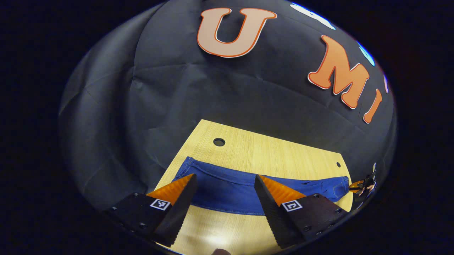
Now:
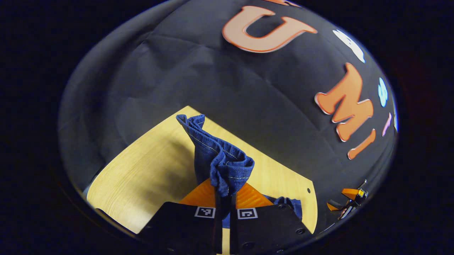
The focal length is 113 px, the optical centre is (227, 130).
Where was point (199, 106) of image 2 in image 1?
[212, 117]
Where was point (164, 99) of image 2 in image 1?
[179, 120]
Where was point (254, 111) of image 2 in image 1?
[260, 106]
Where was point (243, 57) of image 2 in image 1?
[229, 64]
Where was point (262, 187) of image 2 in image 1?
[289, 174]
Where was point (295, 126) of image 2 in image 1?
[302, 108]
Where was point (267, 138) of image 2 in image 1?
[281, 126]
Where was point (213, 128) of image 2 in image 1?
[230, 131]
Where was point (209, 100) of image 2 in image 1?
[218, 108]
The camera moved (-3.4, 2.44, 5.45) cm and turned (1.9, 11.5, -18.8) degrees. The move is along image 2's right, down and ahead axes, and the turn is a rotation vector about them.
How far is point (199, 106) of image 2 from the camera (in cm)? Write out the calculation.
In image 1: (212, 117)
Lens distortion: small
Without the rotation = (212, 117) rotated by (-1.9, -11.5, 18.8) degrees = (193, 112)
Shift in x = 193 - 199 = -6 px, too small to triangulate
Estimated depth ≈ 51.2 cm
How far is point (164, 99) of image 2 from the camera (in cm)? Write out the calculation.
In image 1: (179, 120)
Lens distortion: too large to triangulate
Estimated depth ≈ 46.1 cm
